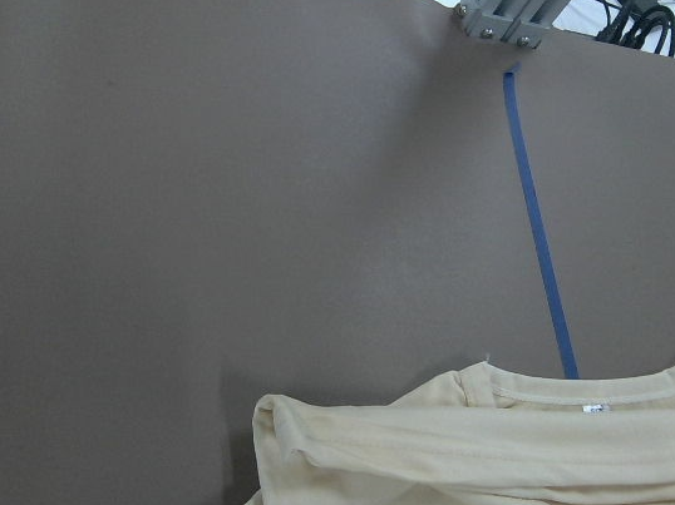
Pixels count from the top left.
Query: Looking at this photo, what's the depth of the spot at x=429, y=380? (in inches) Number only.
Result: 12.9
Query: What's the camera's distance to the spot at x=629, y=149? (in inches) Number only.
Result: 18.1
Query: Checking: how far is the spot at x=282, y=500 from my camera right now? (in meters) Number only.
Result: 0.276
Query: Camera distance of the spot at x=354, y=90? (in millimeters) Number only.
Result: 400
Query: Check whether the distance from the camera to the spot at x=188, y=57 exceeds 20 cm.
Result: yes
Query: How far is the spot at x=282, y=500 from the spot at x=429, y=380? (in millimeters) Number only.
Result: 105
